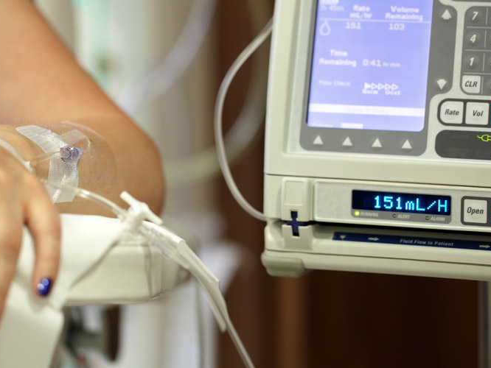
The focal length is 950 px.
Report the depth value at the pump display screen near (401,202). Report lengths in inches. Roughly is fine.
About 29 inches

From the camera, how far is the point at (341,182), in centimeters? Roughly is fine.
About 74 centimeters

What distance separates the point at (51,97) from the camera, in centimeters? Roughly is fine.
About 87 centimeters

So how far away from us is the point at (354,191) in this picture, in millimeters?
About 736 millimeters

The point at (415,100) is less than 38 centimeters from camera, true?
Nope

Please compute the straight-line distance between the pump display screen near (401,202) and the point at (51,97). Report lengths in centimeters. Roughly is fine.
About 33 centimeters

